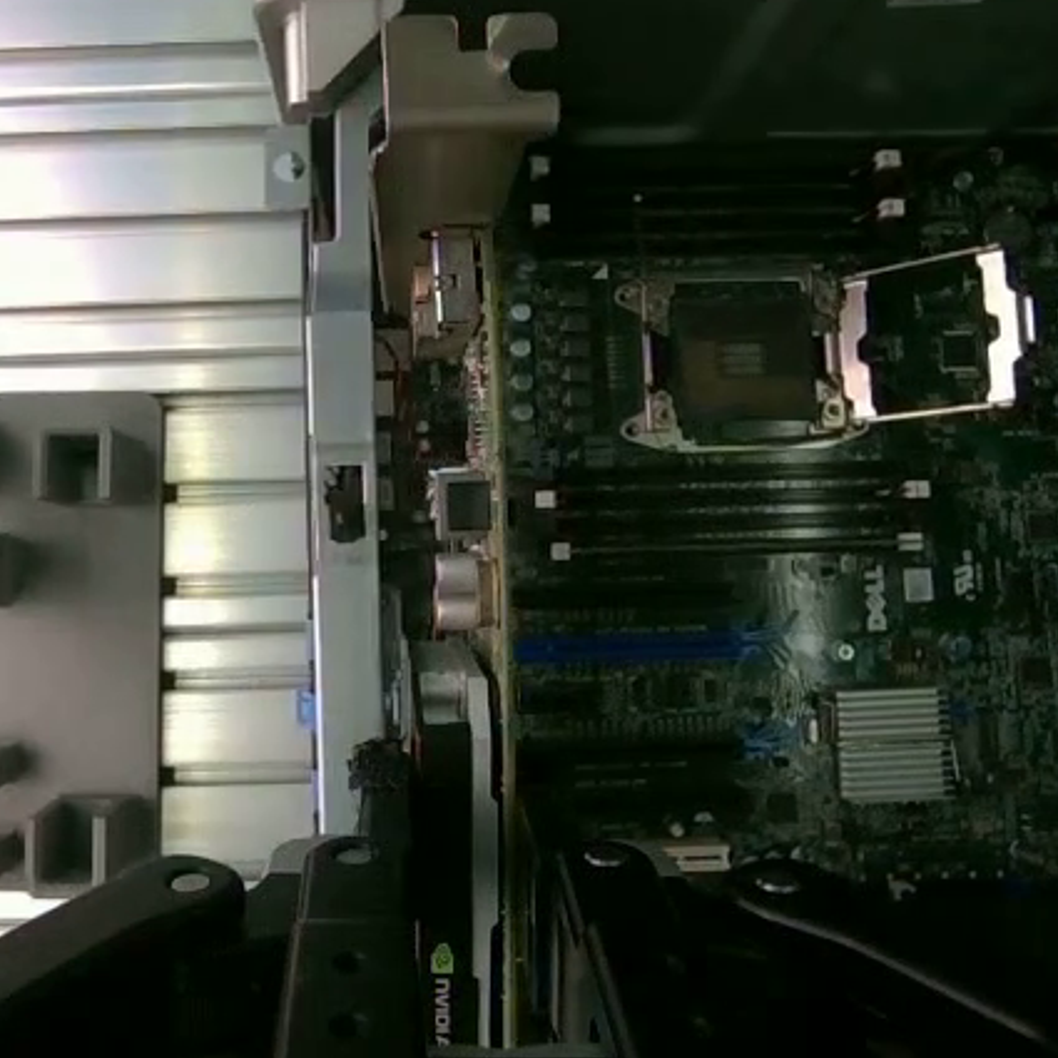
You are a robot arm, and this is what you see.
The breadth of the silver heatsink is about 4.5 cm.
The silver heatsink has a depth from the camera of 38.8 cm.
